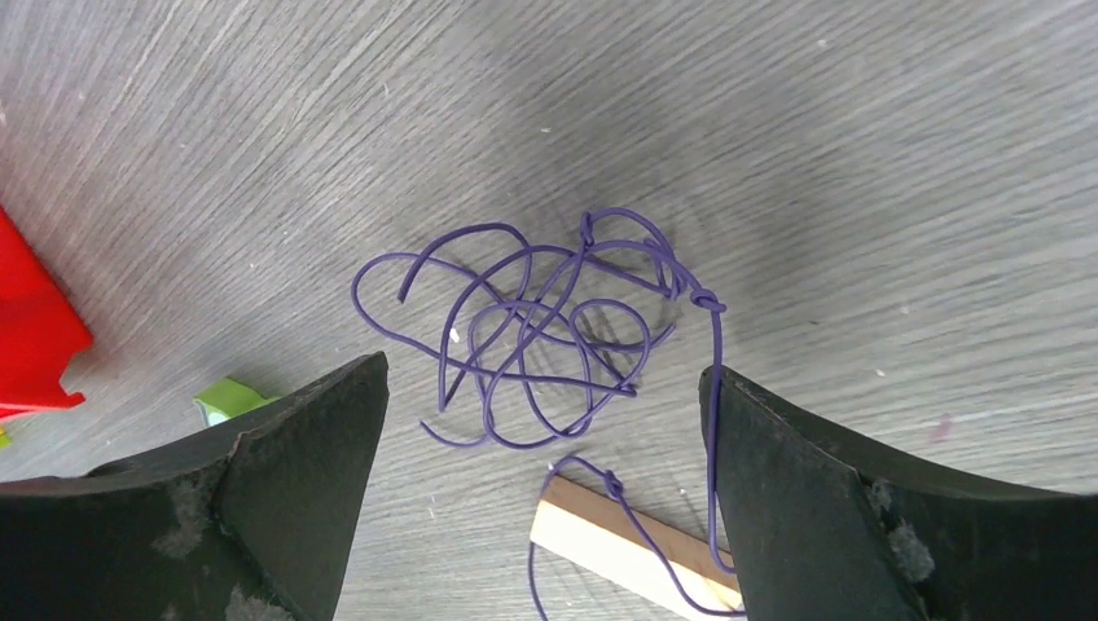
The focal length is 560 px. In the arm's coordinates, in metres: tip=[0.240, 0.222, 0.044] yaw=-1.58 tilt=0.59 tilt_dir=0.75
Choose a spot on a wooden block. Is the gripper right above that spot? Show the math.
Wooden block: pixel (584, 531)
Spot straight below the gripper: (587, 322)
Offset right in the image ≈ 0.007 m
Offset up in the image ≈ -0.077 m
Image right, in the arm's axes = (cos(yaw), sin(yaw)) = (cos(-1.58), sin(-1.58)) = (-0.009, -1.000)
Image up, in the arm's axes = (-sin(yaw), cos(yaw)) = (1.000, -0.009)
Move = offset right × image right + offset up × image up = 0.007 × (-0.009, -1.000) + (-0.077) × (1.000, -0.009) = (-0.077, -0.006) m
New position = tip + move = (0.240, 0.222) + (-0.077, -0.006) = (0.163, 0.216) m
Length of the move = √((-0.077)² + (-0.006)²) = 0.077 m
Lined up (within 0.02 m)? 0.077 ≥ 0.02, so no
